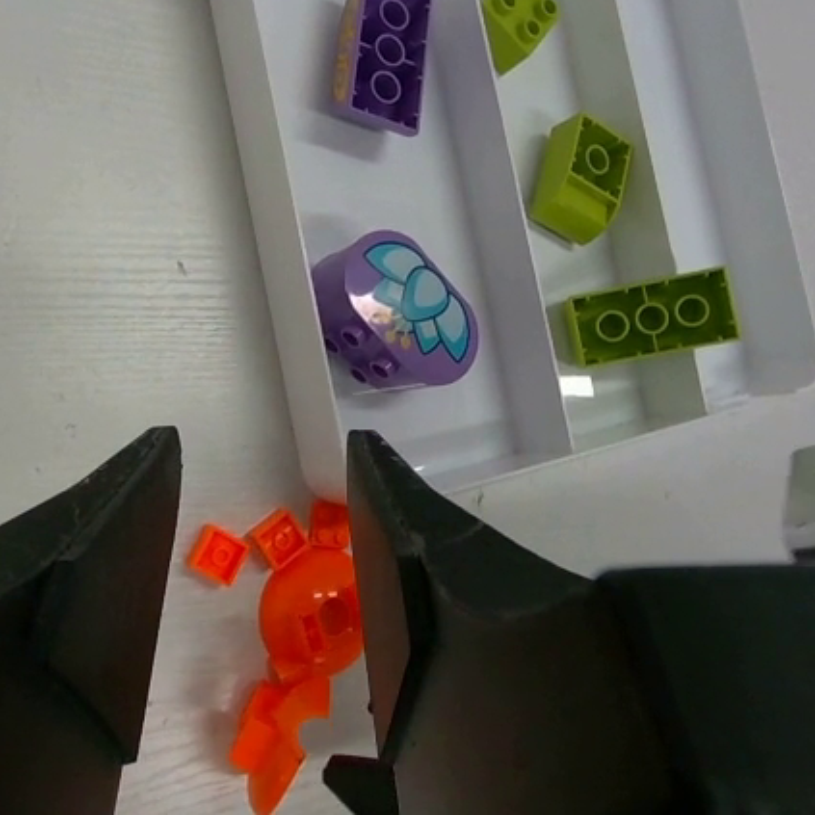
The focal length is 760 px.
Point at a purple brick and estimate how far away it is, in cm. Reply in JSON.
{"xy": [386, 16], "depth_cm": 30.4}
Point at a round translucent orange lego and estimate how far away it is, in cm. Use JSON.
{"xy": [309, 602], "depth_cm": 26.7}
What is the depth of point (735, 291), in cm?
38.7
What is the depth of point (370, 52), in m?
0.29
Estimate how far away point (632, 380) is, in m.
0.35
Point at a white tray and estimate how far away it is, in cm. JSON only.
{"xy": [648, 45], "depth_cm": 38.6}
